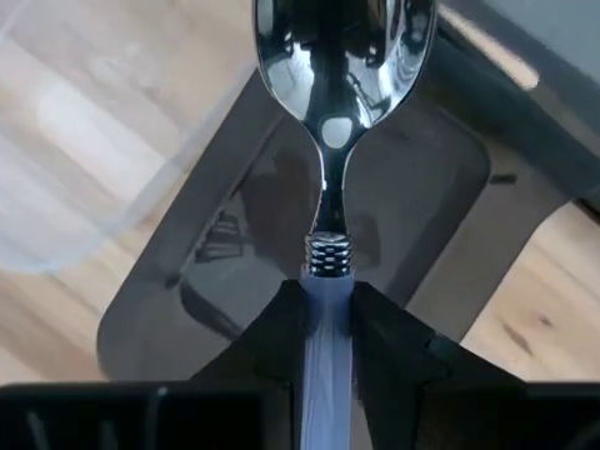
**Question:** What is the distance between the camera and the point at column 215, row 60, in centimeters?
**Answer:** 22.6 centimeters

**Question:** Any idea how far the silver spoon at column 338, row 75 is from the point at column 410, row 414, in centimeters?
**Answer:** 6.7 centimeters

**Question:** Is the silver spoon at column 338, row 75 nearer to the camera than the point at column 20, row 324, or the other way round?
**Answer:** The silver spoon at column 338, row 75

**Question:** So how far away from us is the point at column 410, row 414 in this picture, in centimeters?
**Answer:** 6.5 centimeters

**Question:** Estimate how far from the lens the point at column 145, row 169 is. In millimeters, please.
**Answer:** 227 millimeters

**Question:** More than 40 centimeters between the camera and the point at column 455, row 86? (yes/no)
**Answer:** No

